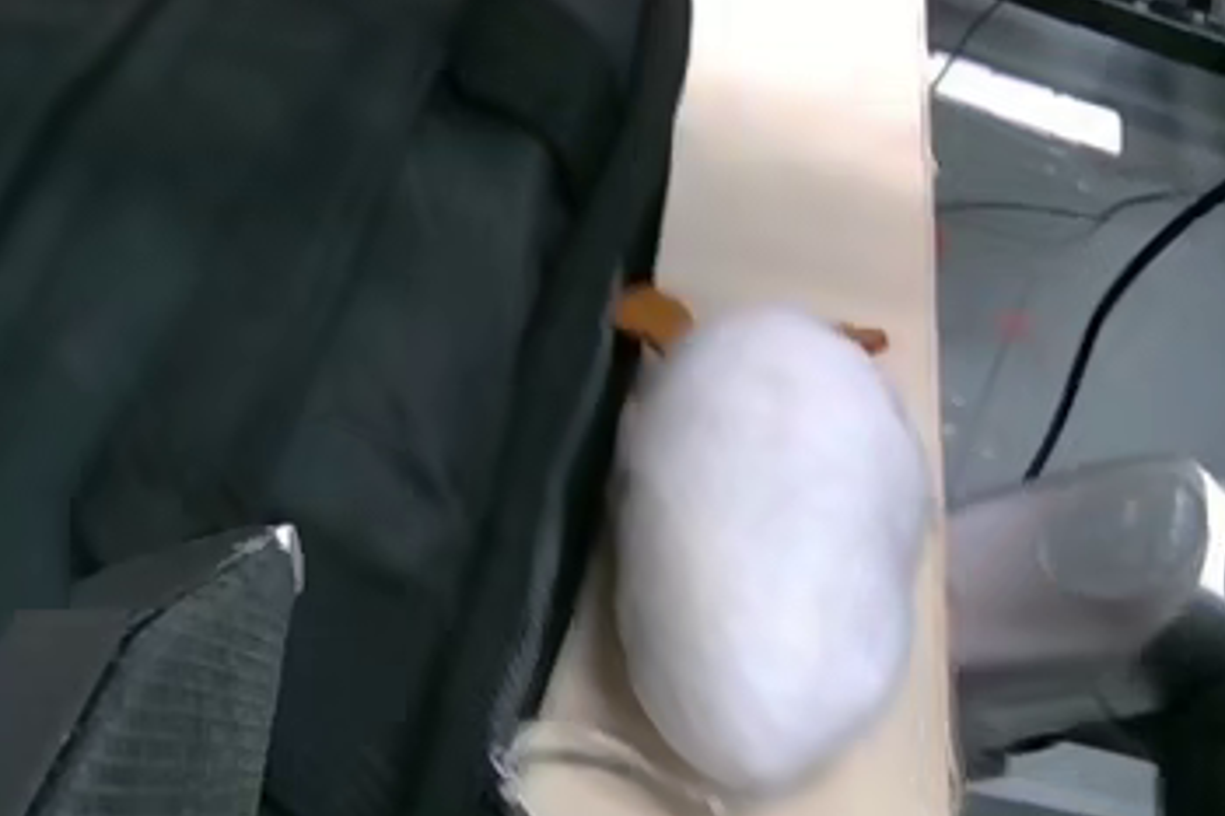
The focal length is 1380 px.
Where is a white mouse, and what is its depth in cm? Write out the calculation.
Position in the image: (775, 502)
Opposite edges: (621, 551), (918, 551)
Size in pixels = 918 - 621 = 297 px
Real size: about 5.6 cm
Depth = focal length * real size / size in pixels = 1380 * 5.6 / 297 = 26.0 cm
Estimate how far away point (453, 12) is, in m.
0.284
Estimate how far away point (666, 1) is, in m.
0.317
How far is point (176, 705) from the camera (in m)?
0.079
